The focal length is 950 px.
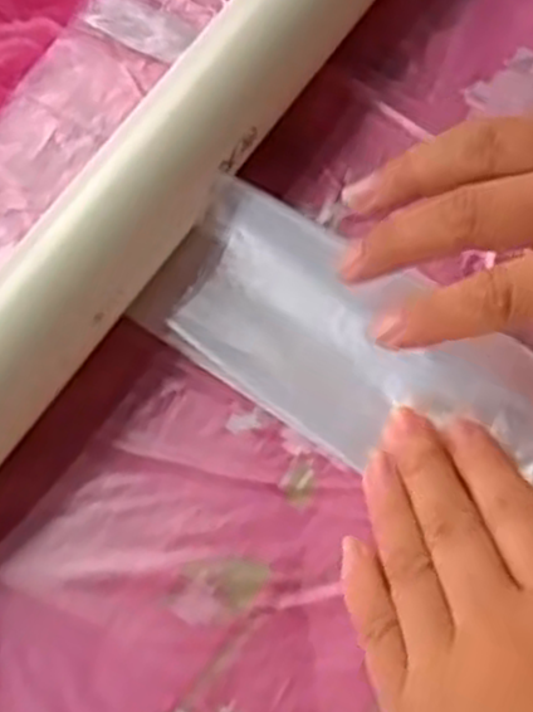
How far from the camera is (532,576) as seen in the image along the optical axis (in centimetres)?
25.6

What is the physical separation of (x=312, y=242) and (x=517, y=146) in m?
0.082

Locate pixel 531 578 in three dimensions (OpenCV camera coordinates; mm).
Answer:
(71, 58, 256)

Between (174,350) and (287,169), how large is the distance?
76mm

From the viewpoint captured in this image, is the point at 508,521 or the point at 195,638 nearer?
the point at 508,521

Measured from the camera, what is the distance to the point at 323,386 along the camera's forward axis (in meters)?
0.313

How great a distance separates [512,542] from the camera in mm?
264

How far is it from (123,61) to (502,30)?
0.470 feet

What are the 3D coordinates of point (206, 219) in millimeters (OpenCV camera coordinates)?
(-19, -46, 320)

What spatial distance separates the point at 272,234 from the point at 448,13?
0.372 ft

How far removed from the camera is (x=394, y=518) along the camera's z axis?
290 mm

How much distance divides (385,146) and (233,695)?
182mm

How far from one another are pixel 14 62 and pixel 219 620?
0.217m

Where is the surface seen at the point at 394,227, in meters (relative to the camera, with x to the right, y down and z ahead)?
(0.037, -0.038, 0.275)

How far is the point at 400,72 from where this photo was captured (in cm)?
34.1

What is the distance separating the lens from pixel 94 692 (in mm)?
305

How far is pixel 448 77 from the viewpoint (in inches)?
13.27

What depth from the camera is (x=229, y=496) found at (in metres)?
0.315

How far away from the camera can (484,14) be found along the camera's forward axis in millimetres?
340
